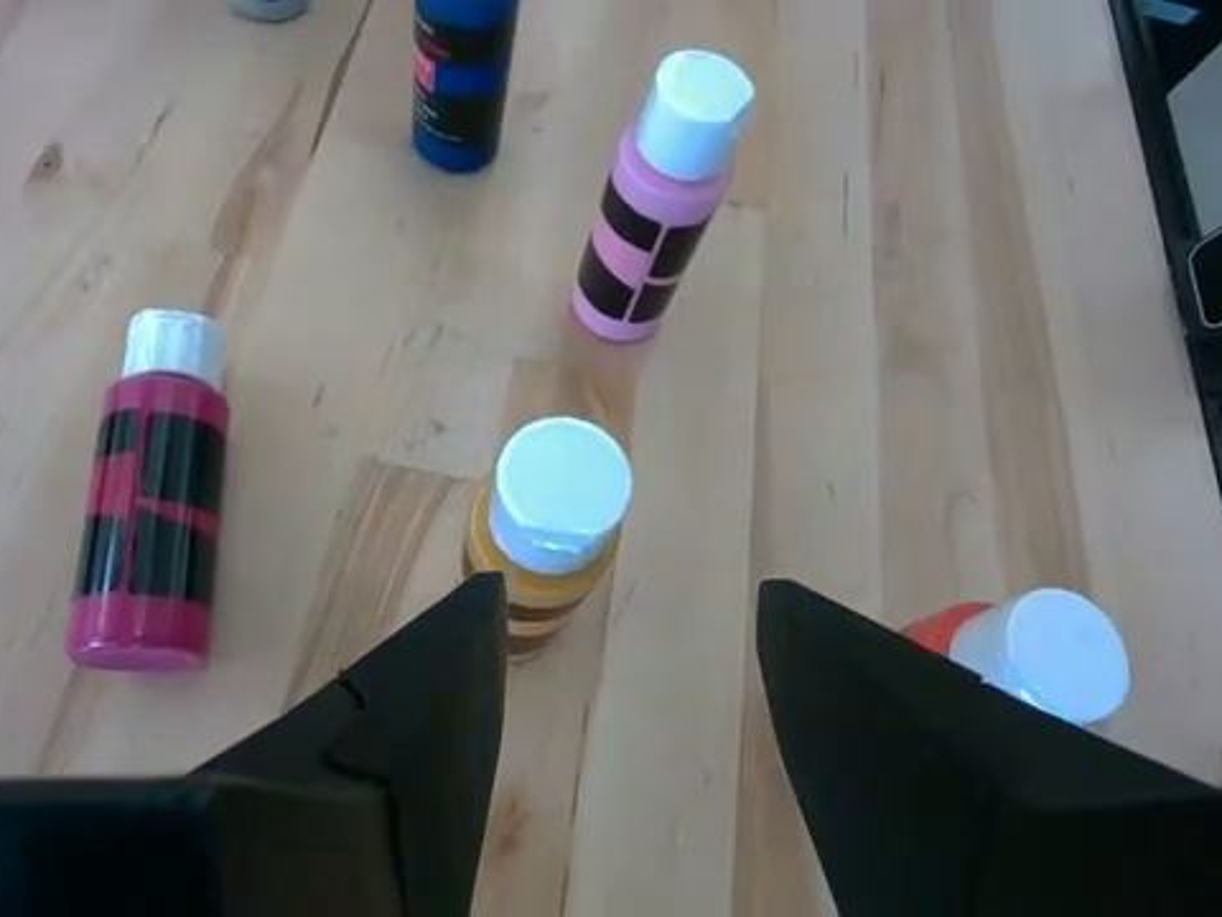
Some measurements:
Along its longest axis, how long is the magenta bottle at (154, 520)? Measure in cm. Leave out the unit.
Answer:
10.1
